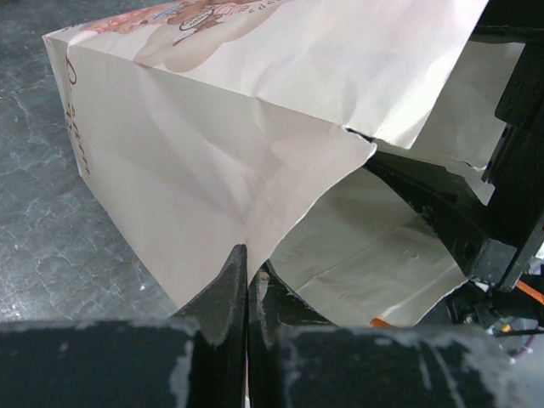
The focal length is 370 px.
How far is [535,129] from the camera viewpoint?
0.520ft

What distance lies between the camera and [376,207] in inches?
9.32

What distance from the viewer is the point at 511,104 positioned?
0.574 feet

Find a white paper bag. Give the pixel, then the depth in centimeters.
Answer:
(209, 127), 14.6 centimeters

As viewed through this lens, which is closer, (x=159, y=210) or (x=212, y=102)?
(x=212, y=102)

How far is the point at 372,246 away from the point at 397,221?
26 mm

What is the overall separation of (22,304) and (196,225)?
0.700 feet

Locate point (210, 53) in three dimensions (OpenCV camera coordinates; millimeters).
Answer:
(-25, -61, 148)

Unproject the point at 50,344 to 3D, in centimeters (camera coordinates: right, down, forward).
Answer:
(-2.0, 1.3, 3.2)

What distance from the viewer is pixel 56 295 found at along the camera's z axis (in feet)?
0.962

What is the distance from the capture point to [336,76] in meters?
0.117

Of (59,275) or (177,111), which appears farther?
(59,275)

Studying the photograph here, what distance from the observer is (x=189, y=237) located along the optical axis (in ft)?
0.561

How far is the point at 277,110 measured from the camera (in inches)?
4.87

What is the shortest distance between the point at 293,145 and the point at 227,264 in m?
0.044

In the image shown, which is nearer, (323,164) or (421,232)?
(323,164)

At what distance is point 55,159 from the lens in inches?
12.00

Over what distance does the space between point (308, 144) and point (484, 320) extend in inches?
20.77
